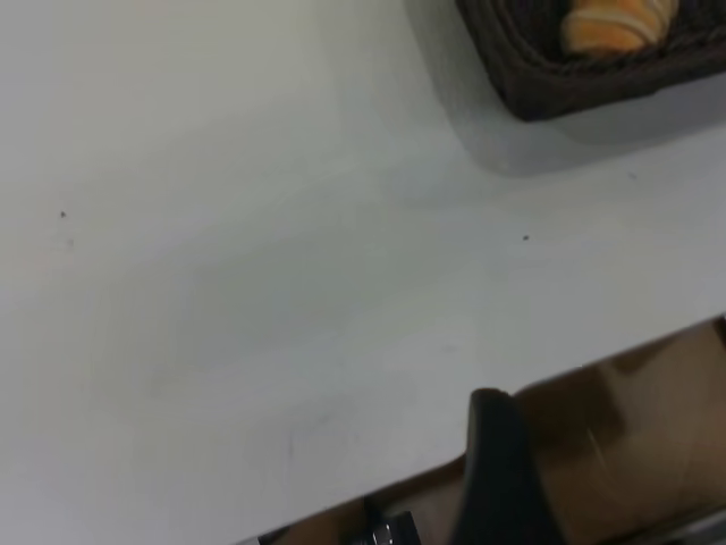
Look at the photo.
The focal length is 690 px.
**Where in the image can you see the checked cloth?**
There isn't a checked cloth in this view.

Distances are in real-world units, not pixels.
**How far does pixel [339, 288] sit from pixel [418, 477]?**
about 125 mm

**The basket located at [543, 85]: more than 200 mm from the lens or not? Return a boolean.**
true

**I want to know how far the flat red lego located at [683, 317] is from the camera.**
This image doesn't seem to have a flat red lego in it.

